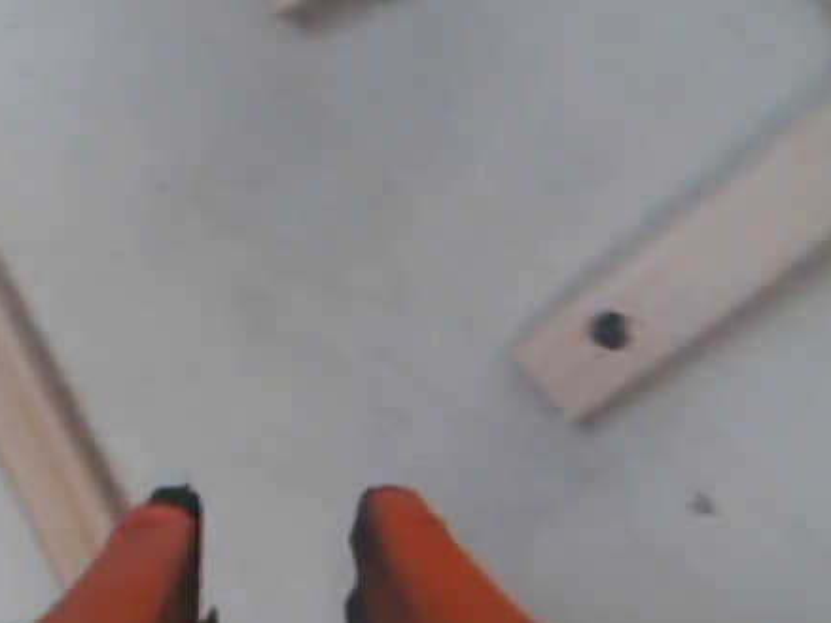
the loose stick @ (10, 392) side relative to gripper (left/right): left
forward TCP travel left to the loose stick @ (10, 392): 9 centimetres
